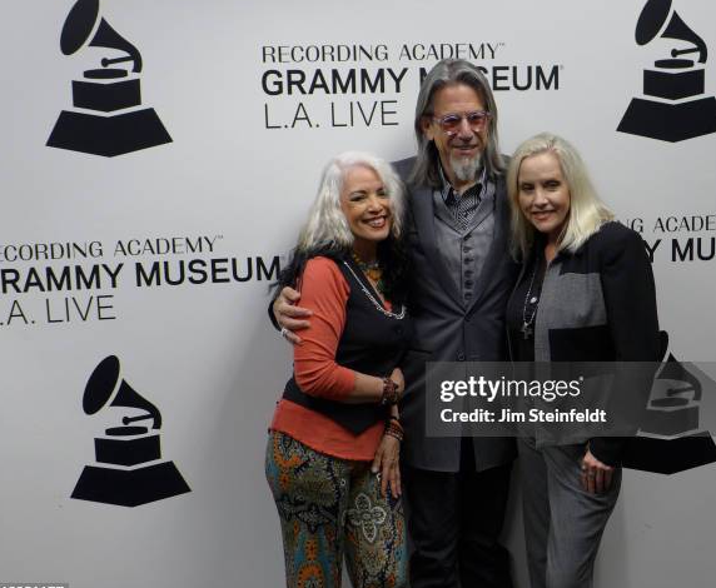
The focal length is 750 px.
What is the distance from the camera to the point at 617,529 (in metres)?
2.40

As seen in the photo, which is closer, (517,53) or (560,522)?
(560,522)

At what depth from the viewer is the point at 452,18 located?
2163mm

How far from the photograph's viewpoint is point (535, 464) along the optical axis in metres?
1.95

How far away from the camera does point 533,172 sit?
5.79 ft

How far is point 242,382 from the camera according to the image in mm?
2275

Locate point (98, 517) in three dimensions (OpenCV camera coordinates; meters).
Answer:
(-0.79, 0.68, 2.28)

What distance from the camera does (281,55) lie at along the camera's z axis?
2.16m

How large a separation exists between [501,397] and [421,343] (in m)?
0.25

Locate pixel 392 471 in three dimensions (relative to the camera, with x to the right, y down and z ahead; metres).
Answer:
(0.09, 0.45, 1.90)

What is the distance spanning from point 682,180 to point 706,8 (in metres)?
0.50

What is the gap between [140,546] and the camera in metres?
2.30

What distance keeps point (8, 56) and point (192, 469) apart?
130 cm

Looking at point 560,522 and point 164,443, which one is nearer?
point 560,522

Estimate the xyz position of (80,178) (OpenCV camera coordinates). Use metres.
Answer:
(-0.80, -0.33, 2.16)

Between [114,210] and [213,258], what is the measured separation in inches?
12.3

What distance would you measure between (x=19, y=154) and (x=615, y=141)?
5.68ft

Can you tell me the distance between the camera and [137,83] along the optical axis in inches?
84.0

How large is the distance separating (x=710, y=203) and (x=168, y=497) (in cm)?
188

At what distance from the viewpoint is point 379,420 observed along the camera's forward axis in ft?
6.19

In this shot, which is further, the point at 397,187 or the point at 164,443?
the point at 164,443
